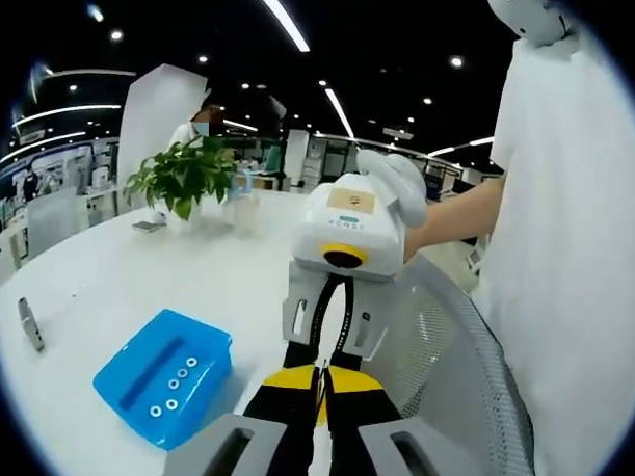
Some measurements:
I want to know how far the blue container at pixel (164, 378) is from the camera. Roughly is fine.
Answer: 185 millimeters
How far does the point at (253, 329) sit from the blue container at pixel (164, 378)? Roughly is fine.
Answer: 164 millimeters
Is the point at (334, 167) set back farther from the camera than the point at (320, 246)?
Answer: yes
